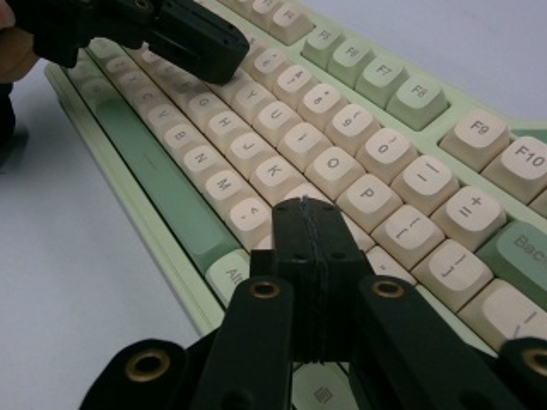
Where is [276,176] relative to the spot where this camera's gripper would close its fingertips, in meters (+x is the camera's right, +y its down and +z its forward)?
(-0.007, -0.018, 0.036)

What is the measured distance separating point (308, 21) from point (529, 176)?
13.0cm

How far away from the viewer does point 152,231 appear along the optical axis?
153mm

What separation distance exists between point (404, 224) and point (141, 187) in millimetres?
113

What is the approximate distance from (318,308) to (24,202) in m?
0.197

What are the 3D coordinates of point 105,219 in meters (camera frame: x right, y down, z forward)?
(-0.086, 0.007, 0.189)

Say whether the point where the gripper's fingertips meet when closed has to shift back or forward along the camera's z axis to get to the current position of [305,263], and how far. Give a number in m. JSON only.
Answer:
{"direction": "back", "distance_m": 0.037}

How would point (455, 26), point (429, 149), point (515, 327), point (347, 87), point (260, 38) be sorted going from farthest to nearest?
point (455, 26) > point (260, 38) > point (347, 87) > point (429, 149) > point (515, 327)

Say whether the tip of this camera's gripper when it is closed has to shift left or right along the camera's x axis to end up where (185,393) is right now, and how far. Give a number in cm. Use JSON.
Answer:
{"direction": "left", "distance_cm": 2.0}

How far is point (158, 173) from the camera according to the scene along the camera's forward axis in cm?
16.3

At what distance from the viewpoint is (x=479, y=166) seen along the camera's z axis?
5.31 inches

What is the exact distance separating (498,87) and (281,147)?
0.124 meters

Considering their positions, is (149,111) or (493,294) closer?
(493,294)

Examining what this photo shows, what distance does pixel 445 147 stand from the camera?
143 millimetres

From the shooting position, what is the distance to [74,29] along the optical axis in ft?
0.466

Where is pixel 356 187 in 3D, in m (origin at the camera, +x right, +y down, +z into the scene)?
(0.031, -0.007, 0.138)

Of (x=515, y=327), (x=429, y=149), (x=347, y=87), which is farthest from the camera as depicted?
(x=347, y=87)

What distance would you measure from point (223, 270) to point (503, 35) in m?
0.209

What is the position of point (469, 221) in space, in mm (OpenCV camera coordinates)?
(64, 5, 121)

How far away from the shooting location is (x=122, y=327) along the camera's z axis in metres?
0.156

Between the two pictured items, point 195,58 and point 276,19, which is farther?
point 276,19

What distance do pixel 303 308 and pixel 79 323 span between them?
12.7 cm

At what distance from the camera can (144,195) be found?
0.533 feet

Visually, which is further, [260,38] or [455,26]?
[455,26]

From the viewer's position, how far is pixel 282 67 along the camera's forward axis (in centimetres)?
17.8

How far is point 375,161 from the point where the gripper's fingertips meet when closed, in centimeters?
4.8

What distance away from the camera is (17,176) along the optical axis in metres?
0.216
